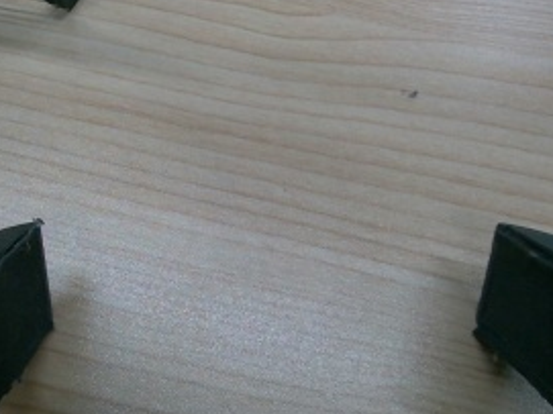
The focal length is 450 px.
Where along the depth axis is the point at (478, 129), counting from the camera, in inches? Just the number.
4.9
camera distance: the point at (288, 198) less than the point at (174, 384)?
no
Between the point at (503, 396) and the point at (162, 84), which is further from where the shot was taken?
point at (162, 84)
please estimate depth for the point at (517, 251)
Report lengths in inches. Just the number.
3.1
